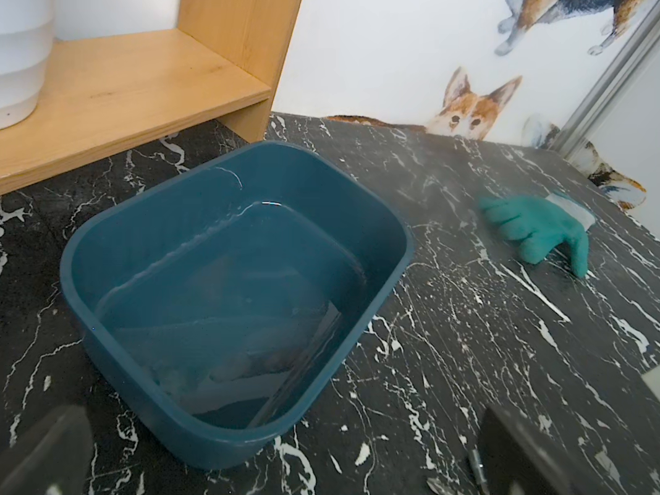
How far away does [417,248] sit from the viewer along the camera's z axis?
0.450 meters

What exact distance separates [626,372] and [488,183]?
27.5 centimetres

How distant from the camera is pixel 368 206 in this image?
37.4 centimetres

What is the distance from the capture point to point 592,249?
588 millimetres

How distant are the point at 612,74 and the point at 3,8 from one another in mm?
903

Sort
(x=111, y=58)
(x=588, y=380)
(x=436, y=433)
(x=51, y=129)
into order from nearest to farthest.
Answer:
1. (x=51, y=129)
2. (x=436, y=433)
3. (x=111, y=58)
4. (x=588, y=380)

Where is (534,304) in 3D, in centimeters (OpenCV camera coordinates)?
(20.6, 5.0, 45.7)

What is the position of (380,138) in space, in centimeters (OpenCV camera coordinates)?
(7.1, -15.1, 59.7)

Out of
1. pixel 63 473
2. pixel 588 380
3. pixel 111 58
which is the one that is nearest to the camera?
pixel 63 473

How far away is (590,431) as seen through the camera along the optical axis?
370 millimetres

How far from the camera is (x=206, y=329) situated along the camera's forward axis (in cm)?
29.4

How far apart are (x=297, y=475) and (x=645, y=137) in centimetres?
81.7

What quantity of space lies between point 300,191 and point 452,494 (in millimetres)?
244

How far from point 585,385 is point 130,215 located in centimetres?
40.1

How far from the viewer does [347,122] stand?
1.969ft

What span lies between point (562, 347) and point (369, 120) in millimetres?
390

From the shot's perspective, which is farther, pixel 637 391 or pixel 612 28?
pixel 612 28

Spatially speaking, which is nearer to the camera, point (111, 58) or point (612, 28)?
point (111, 58)

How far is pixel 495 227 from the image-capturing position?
53.7cm

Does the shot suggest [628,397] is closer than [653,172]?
Yes

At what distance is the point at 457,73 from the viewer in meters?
0.651

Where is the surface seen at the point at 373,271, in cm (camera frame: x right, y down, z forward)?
(3.6, 1.7, 37.7)

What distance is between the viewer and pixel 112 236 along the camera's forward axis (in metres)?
0.257
